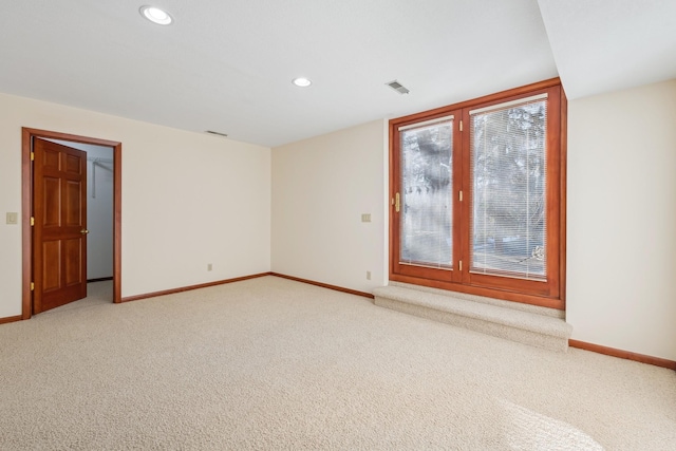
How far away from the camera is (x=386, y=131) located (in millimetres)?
4074

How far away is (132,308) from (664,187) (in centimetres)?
532

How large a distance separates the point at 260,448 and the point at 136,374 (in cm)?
125

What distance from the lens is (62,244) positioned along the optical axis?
3871mm

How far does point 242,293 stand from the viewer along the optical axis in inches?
177

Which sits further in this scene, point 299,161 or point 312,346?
point 299,161

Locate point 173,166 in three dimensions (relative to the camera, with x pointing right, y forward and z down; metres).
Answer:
(-2.38, 4.43, -0.86)

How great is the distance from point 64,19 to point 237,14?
3.70 feet

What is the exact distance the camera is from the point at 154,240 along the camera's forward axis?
4289 mm

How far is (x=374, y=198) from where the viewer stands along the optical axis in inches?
165

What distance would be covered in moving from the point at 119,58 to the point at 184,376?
2.51 m

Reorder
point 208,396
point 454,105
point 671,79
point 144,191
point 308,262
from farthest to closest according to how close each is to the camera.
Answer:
point 308,262
point 144,191
point 454,105
point 671,79
point 208,396

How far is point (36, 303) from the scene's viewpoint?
11.4 feet

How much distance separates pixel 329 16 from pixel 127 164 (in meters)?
3.43

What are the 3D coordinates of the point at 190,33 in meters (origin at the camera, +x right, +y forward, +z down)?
(-1.02, 2.12, -1.33)

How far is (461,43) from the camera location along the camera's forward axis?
7.33 ft

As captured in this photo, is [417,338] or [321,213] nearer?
[417,338]

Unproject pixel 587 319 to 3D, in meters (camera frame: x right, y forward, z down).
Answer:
(2.15, 2.64, 0.81)

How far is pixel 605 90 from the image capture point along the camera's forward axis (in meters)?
2.51

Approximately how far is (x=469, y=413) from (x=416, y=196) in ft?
8.54

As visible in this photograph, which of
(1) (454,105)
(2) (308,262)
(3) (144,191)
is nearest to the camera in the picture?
(1) (454,105)

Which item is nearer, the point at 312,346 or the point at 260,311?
the point at 312,346

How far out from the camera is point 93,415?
1711 mm
